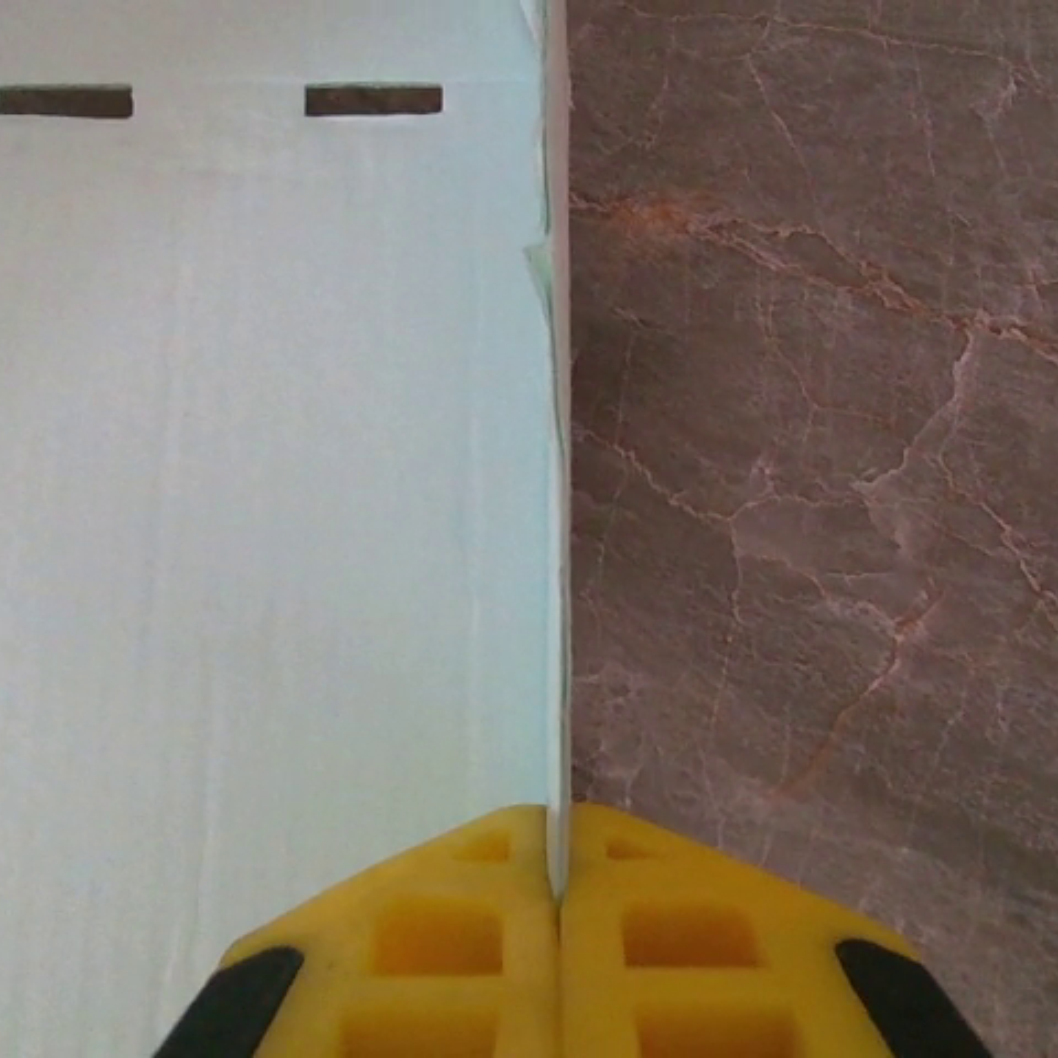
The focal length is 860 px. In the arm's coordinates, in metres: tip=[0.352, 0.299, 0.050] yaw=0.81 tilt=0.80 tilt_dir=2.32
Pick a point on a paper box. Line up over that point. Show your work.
Paper box: pixel (206, 353)
Going straight down, the gripper lands at: (549, 843)
Offset right in the image ≈ -0.054 m
Offset up in the image ≈ 0.071 m
Image right, in the arm's axes = (cos(yaw), sin(yaw)) = (cos(0.81), sin(0.81)) = (0.689, 0.724)
Image up, in the arm's axes = (-sin(yaw), cos(yaw)) = (-0.724, 0.689)
Move = offset right × image right + offset up × image up = -0.054 × (0.689, 0.724) + 0.071 × (-0.724, 0.689) = (-0.089, 0.010) m
Target = tip + move = (0.352, 0.299) + (-0.089, 0.010) = (0.263, 0.309) m
Length of the move = √((-0.089)² + 0.010²) = 0.090 m
Already lined up (within 0.02 m)? 0.090 ≥ 0.02, so no
